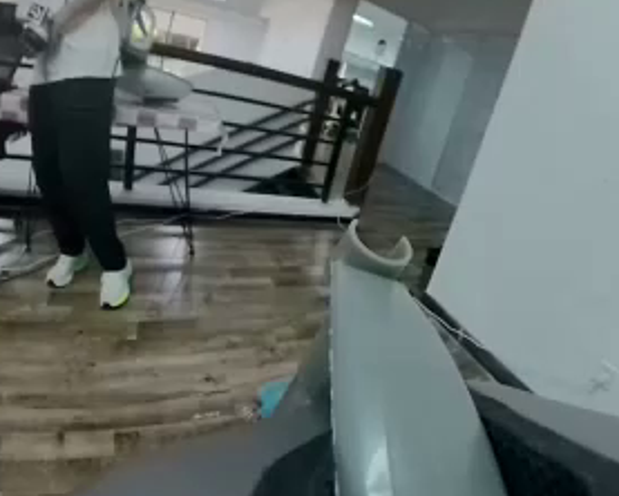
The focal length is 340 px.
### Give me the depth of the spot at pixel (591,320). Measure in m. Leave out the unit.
0.962

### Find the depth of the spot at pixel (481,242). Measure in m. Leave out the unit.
1.484

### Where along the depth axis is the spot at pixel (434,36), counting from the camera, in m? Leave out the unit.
4.576

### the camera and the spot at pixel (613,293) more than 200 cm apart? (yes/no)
No.

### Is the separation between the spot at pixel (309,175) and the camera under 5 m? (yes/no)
Yes.

